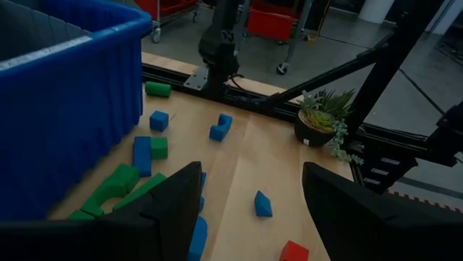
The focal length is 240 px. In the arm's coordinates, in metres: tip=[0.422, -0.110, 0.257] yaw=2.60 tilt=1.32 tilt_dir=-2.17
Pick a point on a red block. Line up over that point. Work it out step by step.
Red block: pixel (294, 249)
Where the gripper would land: below the image
Gap right in the image ≈ 0.124 m
Gap up in the image ≈ 0.092 m
Image right, in the arm's axes = (cos(yaw), sin(yaw)) = (cos(2.60), sin(2.60)) = (-0.857, 0.516)
Image up, in the arm's axes = (-sin(yaw), cos(yaw)) = (-0.516, -0.857)
Move = gap right × image right + gap up × image up = 0.124 × (-0.857, 0.516) + 0.092 × (-0.516, -0.857) = (-0.154, -0.015) m
New position = tip + move = (0.422, -0.110) + (-0.154, -0.015) = (0.268, -0.125) m
Distance to move = √((-0.154)² + (-0.015)²) = 0.155 m
Lined up to begin with (within 0.02 m)? 0.155 ≥ 0.02, so no
